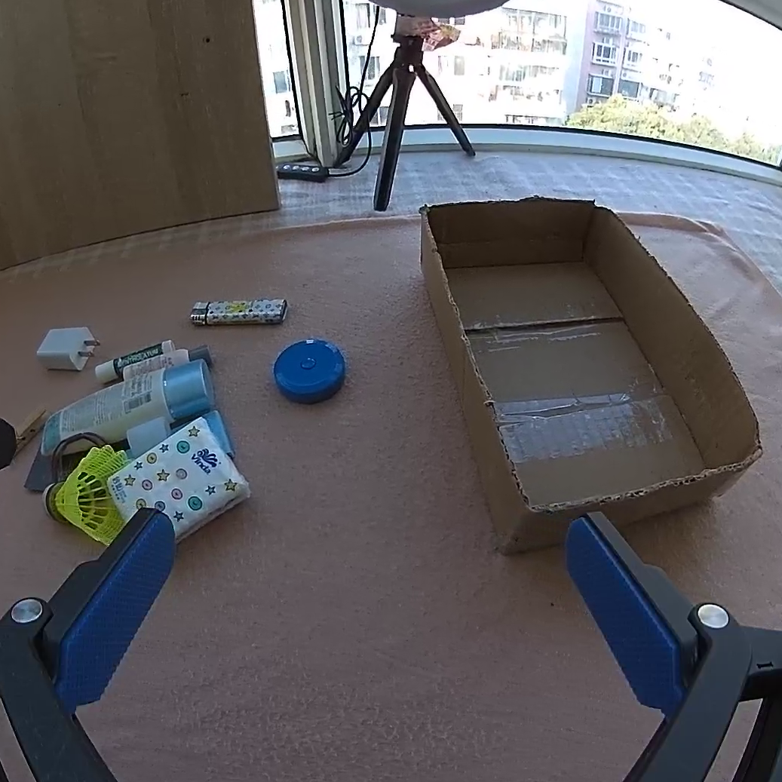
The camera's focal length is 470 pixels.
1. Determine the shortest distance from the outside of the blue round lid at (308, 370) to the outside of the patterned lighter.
39 mm
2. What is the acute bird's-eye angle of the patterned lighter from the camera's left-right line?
2 deg
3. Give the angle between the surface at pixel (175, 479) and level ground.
14 deg
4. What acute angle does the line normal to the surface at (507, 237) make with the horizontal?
10 deg
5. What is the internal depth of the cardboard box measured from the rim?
60 mm
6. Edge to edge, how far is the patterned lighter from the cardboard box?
112 mm
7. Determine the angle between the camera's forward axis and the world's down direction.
38 deg
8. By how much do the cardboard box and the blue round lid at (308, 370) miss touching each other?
66 mm
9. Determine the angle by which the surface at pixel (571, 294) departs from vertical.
88 deg
